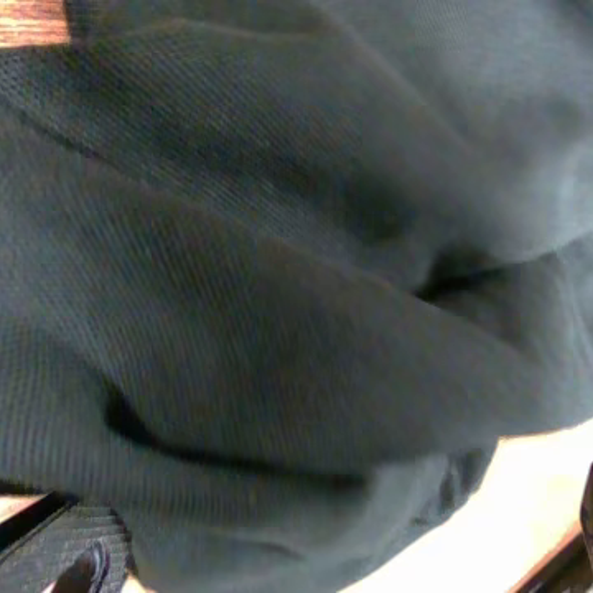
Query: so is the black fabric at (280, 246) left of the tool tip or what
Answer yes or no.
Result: yes
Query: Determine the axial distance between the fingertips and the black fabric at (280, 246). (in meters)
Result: about 0.011 m
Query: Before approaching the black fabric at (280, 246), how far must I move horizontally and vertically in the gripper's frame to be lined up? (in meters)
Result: left: 0.012 m, then up: 0.042 m
